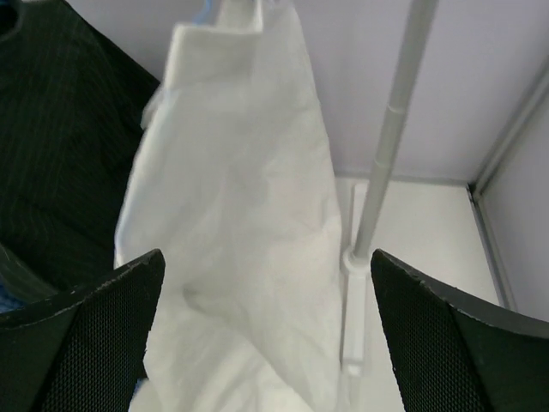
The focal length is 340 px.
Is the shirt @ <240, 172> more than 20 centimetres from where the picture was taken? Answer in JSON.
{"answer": true}
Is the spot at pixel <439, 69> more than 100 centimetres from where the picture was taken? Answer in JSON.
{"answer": false}
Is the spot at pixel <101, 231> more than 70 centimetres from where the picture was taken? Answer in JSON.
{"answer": false}
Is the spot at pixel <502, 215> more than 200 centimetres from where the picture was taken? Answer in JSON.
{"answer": false}
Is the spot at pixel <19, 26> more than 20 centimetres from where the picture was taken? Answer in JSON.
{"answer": true}
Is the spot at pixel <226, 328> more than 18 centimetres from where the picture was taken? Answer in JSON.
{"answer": true}
